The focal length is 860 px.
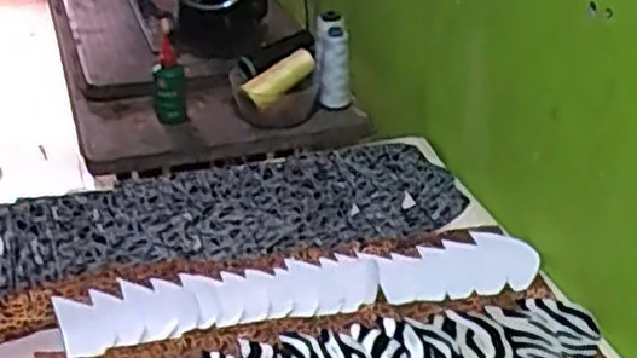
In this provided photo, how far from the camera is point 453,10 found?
1.06 metres

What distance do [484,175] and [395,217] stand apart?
148mm

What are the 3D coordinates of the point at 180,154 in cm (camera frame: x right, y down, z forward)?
(-18.9, -3.4, 120.0)

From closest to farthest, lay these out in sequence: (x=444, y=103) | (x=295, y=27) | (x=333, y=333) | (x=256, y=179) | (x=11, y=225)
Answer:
(x=333, y=333)
(x=11, y=225)
(x=256, y=179)
(x=444, y=103)
(x=295, y=27)

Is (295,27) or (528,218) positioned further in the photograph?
(295,27)

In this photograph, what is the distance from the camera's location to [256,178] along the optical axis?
1.05 m

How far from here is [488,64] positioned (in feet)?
3.38

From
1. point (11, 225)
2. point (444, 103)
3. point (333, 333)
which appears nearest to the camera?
point (333, 333)

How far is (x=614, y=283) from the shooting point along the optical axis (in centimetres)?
82.2

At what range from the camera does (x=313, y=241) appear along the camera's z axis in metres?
0.96

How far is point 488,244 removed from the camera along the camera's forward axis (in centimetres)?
94.0

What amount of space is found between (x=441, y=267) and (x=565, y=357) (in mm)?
164

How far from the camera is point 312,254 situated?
93.0cm

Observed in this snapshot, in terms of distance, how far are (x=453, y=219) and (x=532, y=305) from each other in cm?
17.8

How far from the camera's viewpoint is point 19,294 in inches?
33.54

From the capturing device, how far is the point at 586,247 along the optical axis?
0.86 meters

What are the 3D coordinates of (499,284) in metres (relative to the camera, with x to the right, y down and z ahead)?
(0.187, 0.109, 0.879)

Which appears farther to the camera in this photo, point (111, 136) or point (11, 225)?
point (111, 136)

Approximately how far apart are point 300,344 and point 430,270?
0.572ft

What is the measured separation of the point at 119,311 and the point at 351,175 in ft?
1.13

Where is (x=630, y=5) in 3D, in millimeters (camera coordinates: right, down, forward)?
(268, -149, 729)

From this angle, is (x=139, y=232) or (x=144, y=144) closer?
(x=139, y=232)

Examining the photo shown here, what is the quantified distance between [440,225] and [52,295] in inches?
16.83
